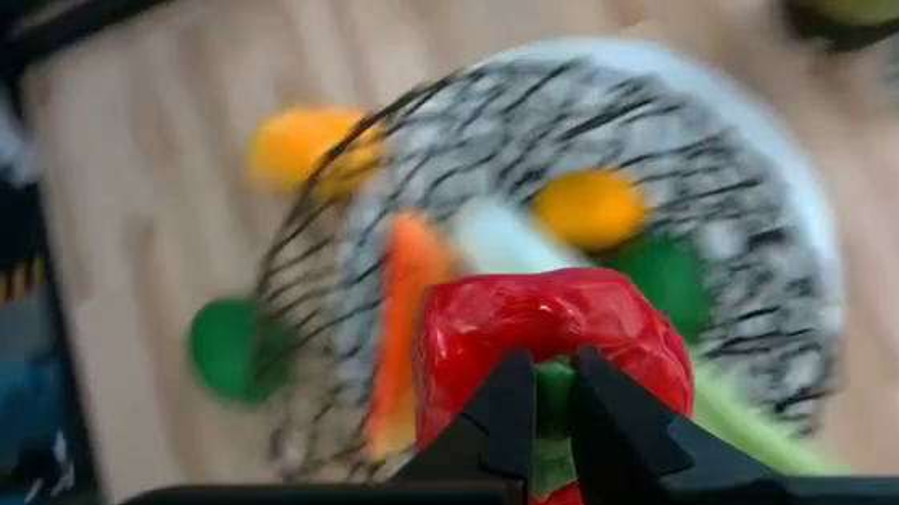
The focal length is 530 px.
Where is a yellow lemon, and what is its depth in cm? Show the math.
Position in the image: (591, 208)
Opposite edges: (572, 173), (609, 247)
Apparent span = √((609 - 572)² + (247 - 173)²) = 83 px
Actual span ≈ 5.7 cm
Depth = focal length · actual span / apparent span = 530 · 5.7 / 83 = 36.4 cm
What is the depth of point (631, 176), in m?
0.397
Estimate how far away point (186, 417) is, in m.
0.421
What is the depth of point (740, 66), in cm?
40.0
